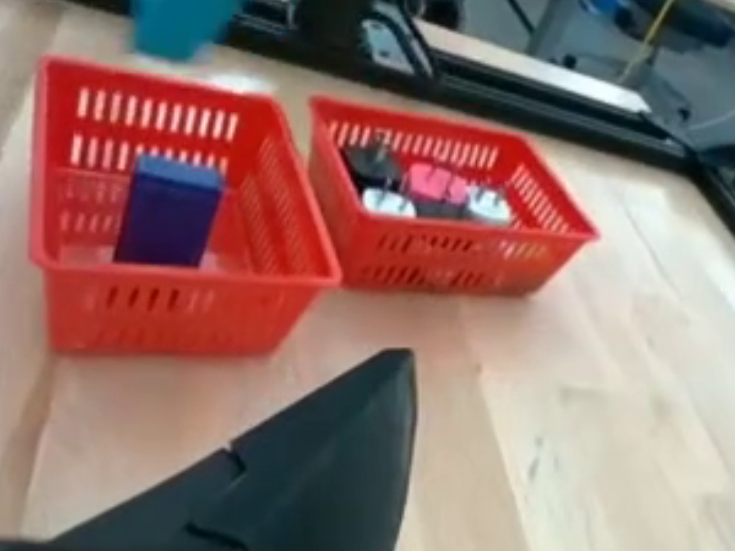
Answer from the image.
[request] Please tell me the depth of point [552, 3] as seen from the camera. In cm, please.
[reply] I'd estimate 251.7 cm.
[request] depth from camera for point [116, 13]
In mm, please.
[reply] About 583 mm.
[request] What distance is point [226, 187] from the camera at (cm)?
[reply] Roughly 45.8 cm from the viewpoint.
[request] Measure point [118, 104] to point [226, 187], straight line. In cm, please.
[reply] Around 6.8 cm.
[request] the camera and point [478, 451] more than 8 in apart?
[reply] yes
